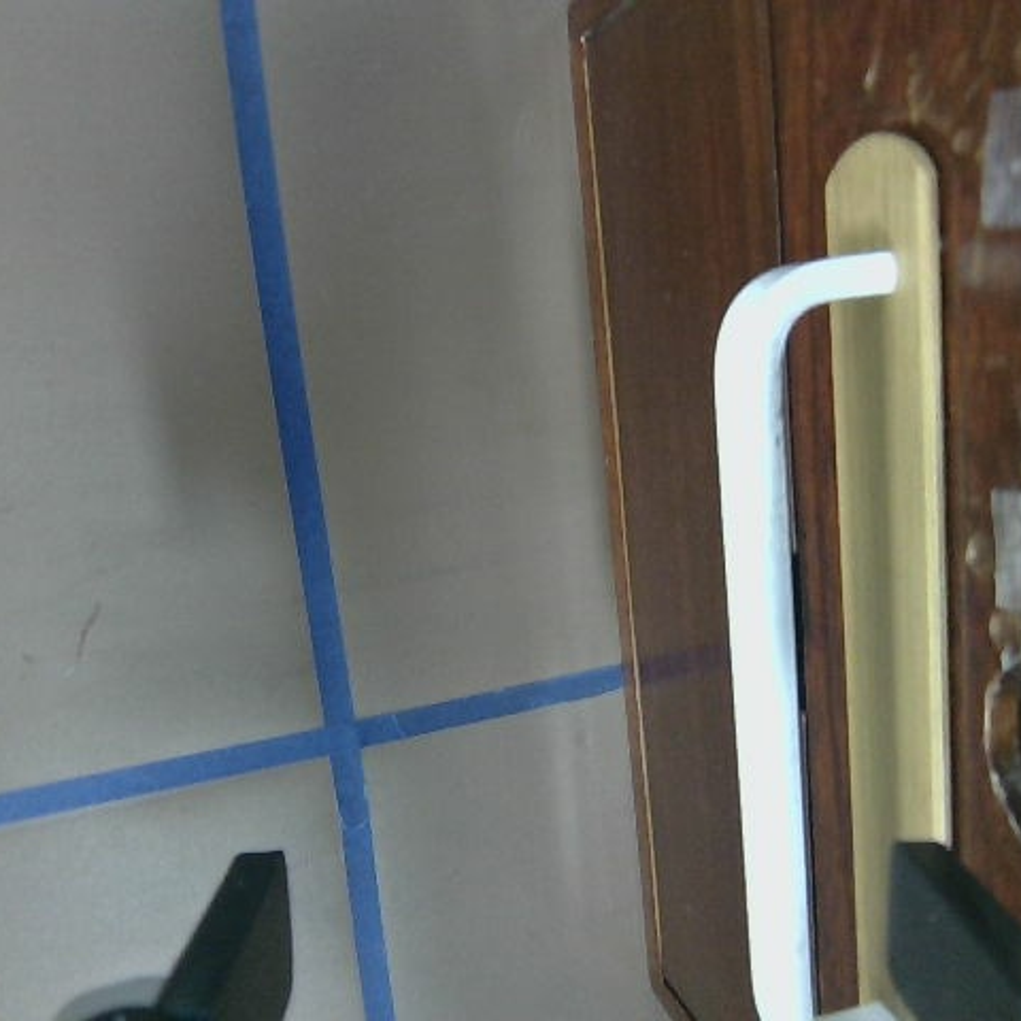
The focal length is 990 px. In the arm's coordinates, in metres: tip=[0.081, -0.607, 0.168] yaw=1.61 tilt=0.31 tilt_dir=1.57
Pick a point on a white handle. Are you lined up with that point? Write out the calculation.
White handle: at (751, 339)
Where the gripper would land: (389, 629)
Offset right in the picture: about 0.039 m
Offset up in the picture: about 0.085 m
Picture right, in the arm's axes = (cos(yaw), sin(yaw)) = (cos(1.61), sin(1.61)) = (-0.039, 0.999)
Picture up, in the arm's axes = (-sin(yaw), cos(yaw)) = (-0.999, -0.039)
Move = offset right * picture right + offset up * picture up = 0.039 * (-0.039, 0.999) + 0.085 * (-0.999, -0.039) = (-0.086, 0.036) m
New position = tip + move = (0.081, -0.607) + (-0.086, 0.036) = (-0.005, -0.571) m
Distance to move = sqrt((-0.086)^2 + 0.036^2) = 0.093 m
Lined up (within 0.02 m)? 0.093 >= 0.02, so no
